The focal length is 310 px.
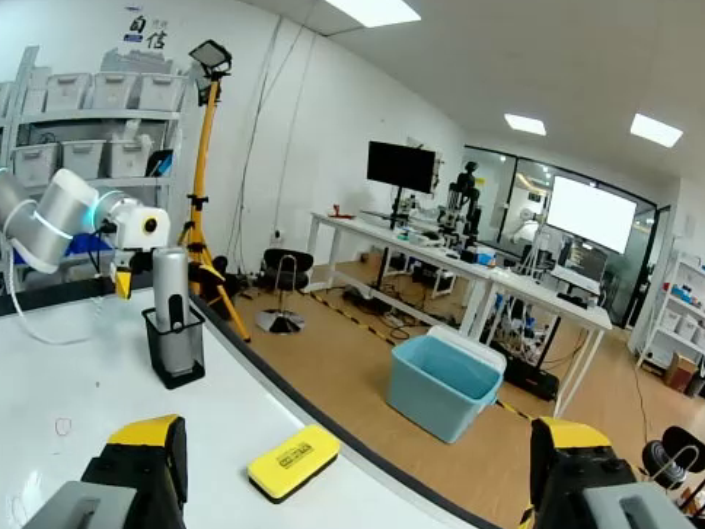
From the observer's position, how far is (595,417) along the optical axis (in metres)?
1.498

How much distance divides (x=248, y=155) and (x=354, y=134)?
141.1cm

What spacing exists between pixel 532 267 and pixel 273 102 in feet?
9.152

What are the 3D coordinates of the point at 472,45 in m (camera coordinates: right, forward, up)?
(1.142, 2.274, 2.169)

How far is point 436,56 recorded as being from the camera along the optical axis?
2720mm

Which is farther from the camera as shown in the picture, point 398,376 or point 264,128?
point 264,128

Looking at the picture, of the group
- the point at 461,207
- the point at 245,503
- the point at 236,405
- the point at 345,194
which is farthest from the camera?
the point at 345,194

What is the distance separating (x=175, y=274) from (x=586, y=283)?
2084 mm

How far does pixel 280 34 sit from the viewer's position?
2.309 meters

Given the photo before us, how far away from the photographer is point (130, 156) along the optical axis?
4.594 feet

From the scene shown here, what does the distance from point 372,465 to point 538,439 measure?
1.021 feet

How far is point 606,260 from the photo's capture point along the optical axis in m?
1.535

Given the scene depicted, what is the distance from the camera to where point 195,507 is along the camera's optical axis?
8.07 inches

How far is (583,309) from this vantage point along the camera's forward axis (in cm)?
140.1

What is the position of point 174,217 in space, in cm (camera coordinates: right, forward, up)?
(-147.8, 222.7, 41.3)

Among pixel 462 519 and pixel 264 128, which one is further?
pixel 264 128

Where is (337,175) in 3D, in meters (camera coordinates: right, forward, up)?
(-0.178, 3.448, 1.029)

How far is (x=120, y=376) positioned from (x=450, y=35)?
3.256 m

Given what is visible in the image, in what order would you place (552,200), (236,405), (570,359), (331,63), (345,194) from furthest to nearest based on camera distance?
1. (345,194)
2. (331,63)
3. (570,359)
4. (552,200)
5. (236,405)

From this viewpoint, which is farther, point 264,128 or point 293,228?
point 293,228

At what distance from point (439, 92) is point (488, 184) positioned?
89.68 inches

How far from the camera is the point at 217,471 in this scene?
0.259 meters

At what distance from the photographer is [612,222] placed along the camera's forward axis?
1.407 m
